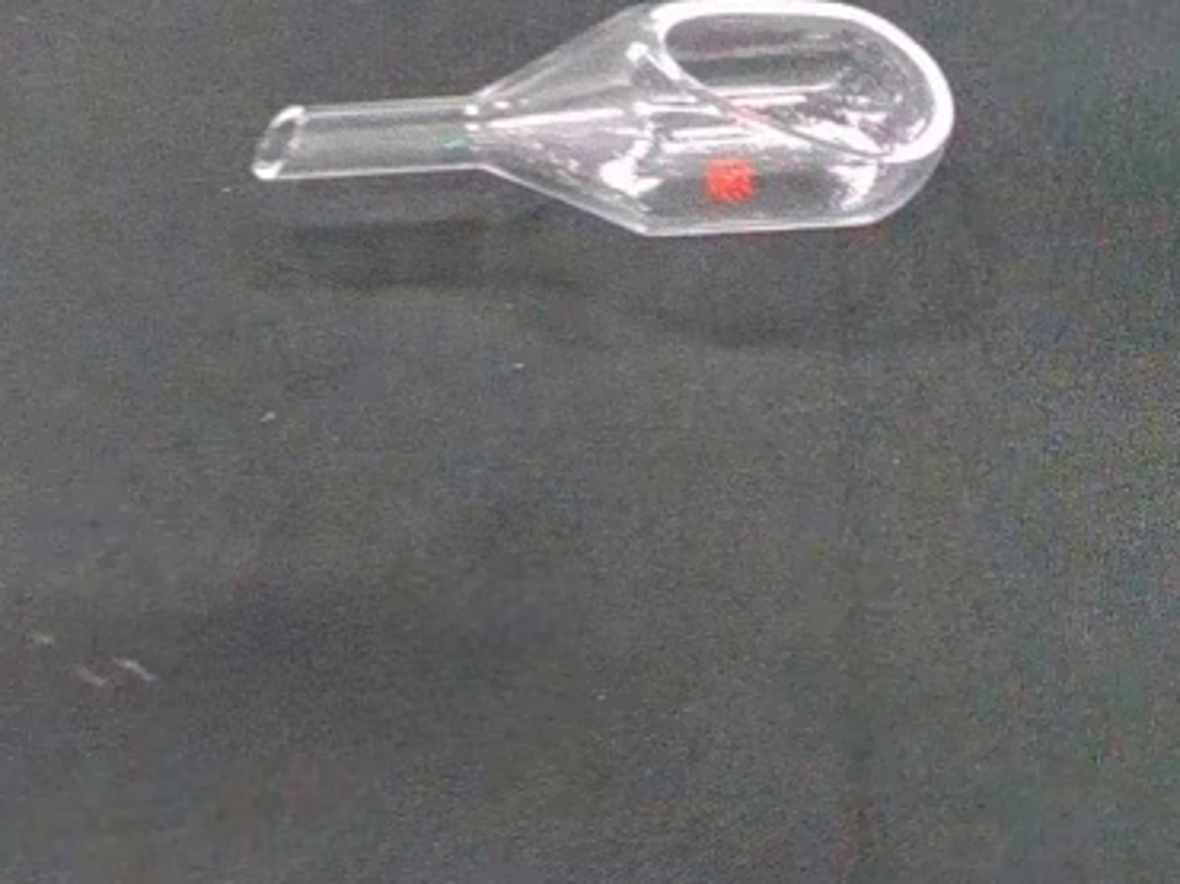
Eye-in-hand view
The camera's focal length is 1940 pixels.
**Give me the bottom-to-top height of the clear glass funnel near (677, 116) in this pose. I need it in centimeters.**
Around 2.8 cm

